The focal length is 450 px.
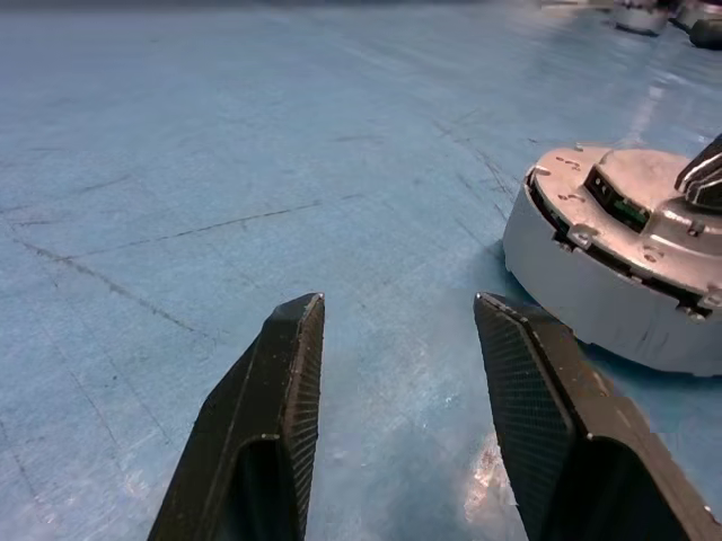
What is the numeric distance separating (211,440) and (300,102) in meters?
0.25

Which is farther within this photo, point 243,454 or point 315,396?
point 315,396

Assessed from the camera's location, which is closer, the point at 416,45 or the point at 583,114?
the point at 583,114

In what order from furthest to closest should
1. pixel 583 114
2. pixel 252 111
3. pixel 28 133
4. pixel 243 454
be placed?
pixel 583 114 > pixel 252 111 > pixel 28 133 > pixel 243 454

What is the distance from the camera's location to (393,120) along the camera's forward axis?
0.894ft

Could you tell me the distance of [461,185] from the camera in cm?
21.9

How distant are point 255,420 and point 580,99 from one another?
412mm

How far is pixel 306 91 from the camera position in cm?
29.0

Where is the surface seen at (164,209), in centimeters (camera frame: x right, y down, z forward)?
(-7.6, -2.5, 17.0)

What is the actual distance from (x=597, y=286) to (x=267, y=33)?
0.38 metres

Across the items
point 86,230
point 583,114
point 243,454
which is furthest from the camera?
point 583,114

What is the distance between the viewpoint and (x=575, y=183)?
15.4 centimetres

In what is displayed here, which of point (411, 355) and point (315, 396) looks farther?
point (411, 355)

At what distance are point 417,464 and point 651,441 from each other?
0.06m

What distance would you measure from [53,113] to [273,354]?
8.71 inches

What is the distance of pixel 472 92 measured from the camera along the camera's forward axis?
1.128ft

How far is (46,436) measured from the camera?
0.10 metres

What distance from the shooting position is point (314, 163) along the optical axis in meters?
0.21

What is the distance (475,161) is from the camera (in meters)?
0.24

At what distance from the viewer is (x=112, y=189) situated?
17.5 cm

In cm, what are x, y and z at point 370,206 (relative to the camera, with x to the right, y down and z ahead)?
(0.4, -2.8, 19.0)

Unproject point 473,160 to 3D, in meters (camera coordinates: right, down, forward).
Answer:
(0.062, -0.062, 0.243)

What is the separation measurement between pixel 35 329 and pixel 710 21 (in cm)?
96.1
